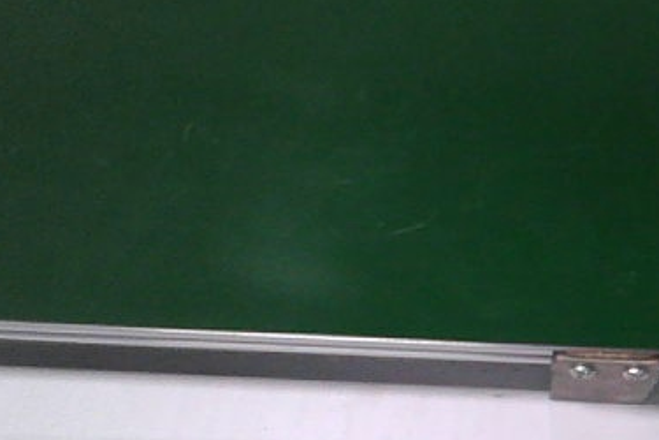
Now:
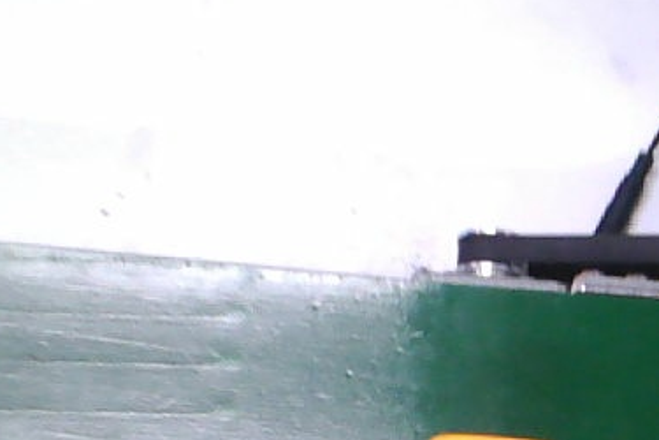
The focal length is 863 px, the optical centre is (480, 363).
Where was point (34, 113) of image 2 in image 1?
out of view
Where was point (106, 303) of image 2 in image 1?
out of view
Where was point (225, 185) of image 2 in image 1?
out of view
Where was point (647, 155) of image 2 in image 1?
out of view
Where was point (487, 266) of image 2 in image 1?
out of view
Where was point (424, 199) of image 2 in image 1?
out of view
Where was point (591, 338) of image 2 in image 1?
out of view
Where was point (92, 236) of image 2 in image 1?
out of view
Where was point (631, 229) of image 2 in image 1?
out of view
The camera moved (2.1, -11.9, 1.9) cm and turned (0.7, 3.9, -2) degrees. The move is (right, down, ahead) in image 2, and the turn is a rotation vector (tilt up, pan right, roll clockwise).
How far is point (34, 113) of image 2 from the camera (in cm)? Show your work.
In image 1: out of view, so can't triangulate
Depth: about 33.9 cm
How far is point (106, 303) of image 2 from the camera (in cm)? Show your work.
In image 1: out of view, so can't triangulate
Depth: about 25.5 cm
